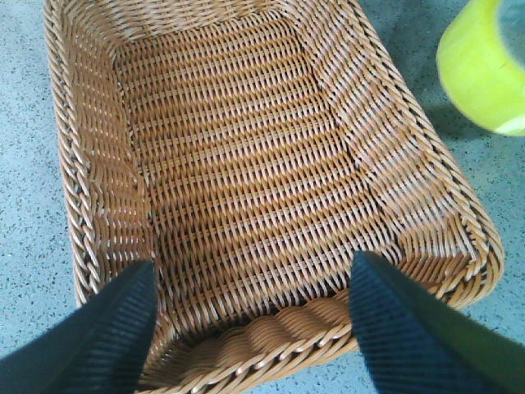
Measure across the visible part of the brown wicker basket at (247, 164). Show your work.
True size: about 24.6 cm
Edges: (66, 205), (455, 160)
Size in the image = sqrt((455 - 66)^2 + (205 - 160)^2) = 392 px
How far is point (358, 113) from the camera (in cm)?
31.8
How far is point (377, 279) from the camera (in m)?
0.099
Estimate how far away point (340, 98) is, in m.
0.333
